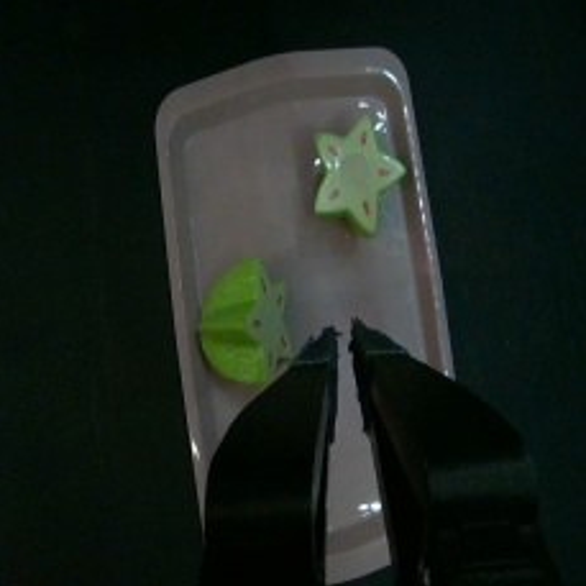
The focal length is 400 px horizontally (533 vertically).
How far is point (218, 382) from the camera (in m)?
0.22
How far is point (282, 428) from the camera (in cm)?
8.4
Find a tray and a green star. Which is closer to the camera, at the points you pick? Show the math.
Tray: at (236, 149), depth: about 23.3 cm
Green star: at (356, 172), depth: about 20.6 cm
Compare the depths: 20.6 < 23.3
Closer to the camera: green star
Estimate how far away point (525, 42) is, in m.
0.25
